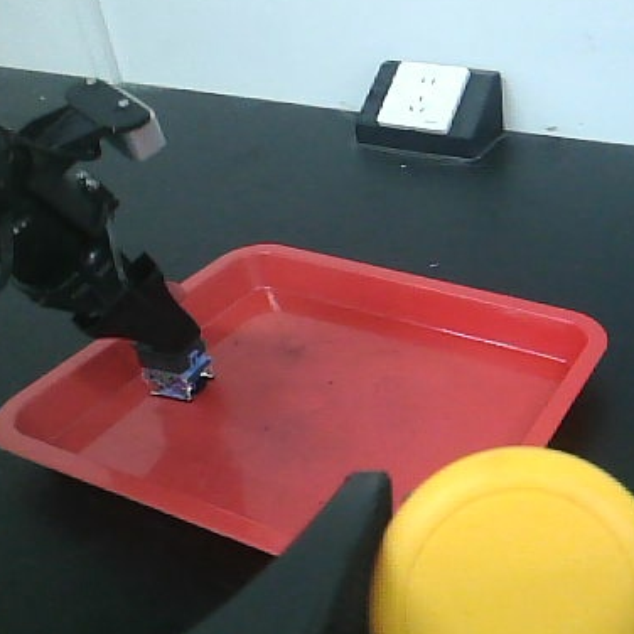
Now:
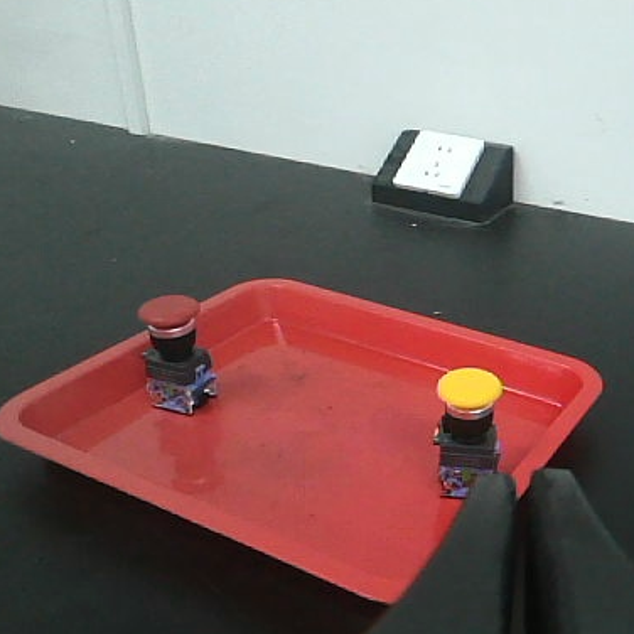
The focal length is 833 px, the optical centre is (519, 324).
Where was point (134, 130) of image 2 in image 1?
[103, 80]
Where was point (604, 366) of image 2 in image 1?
[608, 316]
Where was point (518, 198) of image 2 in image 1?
[508, 126]
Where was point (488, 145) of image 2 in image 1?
[473, 73]
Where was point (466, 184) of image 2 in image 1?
[453, 118]
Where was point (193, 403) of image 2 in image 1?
[190, 389]
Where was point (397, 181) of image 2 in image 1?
[381, 119]
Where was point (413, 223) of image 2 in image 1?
[402, 164]
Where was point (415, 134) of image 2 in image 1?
[396, 65]
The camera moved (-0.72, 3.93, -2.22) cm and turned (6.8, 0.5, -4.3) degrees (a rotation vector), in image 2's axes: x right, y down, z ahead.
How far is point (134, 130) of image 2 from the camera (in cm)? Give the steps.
Match in image 1: (103, 80)
Lens distortion: small
With the camera's turn undone = (103, 80) rotated by (-6.8, -0.5, 4.3) degrees = (122, 154)
Shift in y = 154 - 130 = 24 px
Pixels from centre = 154 - 324 = -170 px
Depth = (focal length * move down - pixels from centre * move ahead) / shift = (833 * 3.93 - (-170) * (-2.22)) / 24 = (3273.69 - 377.4) / 24 = 2896.29 / 24 = 120.7 cm
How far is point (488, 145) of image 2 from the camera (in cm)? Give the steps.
Match in image 1: (473, 73)
Lens distortion: small
With the camera's turn undone = (473, 73) rotated by (-6.8, -0.5, 4.3) degrees = (482, 175)
Shift in y = 175 - 145 = 30 px
Pixels from centre = 175 - 324 = -149 px
Depth = (focal length * move down - pixels from centre * move ahead) / shift = (833 * 3.93 - (-149) * (-2.22)) / 30 = (3273.69 - 330.78) / 30 = 2942.91 / 30 = 98.1 cm
